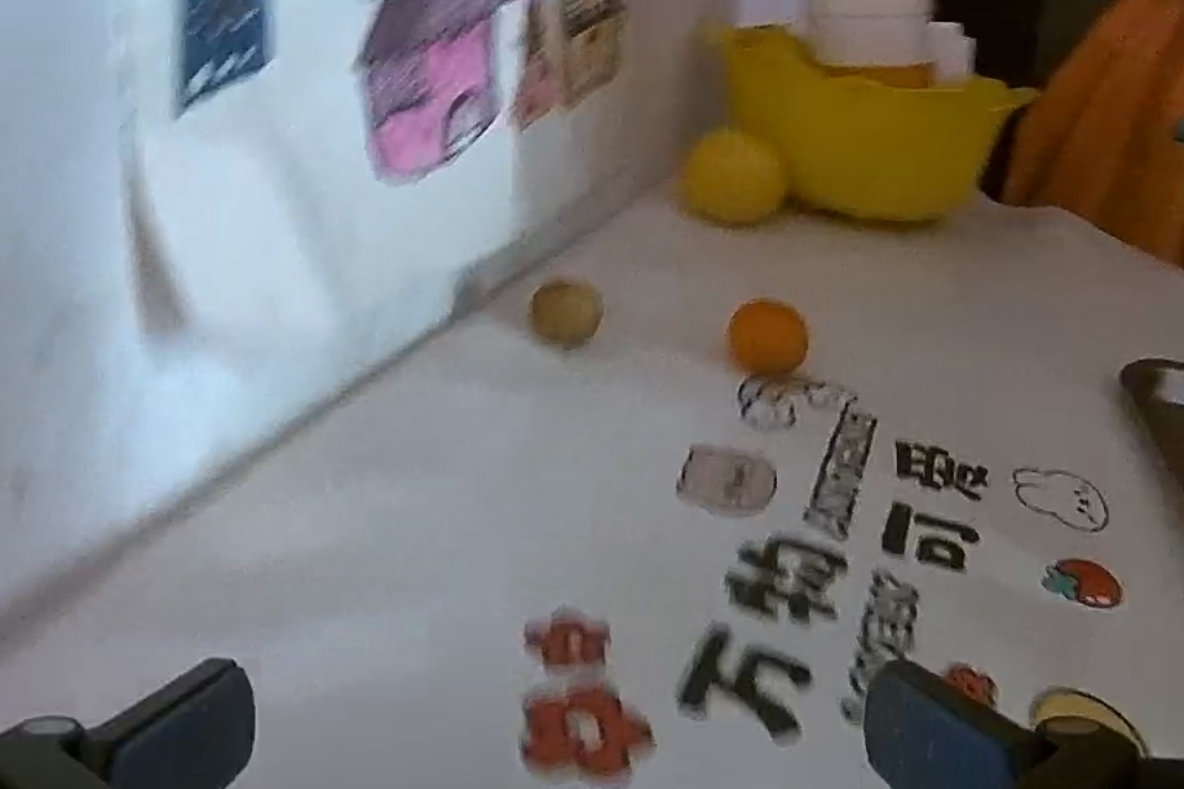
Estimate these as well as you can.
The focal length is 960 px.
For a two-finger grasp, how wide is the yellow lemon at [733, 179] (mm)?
61
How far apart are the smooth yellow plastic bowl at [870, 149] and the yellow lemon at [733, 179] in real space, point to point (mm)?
86
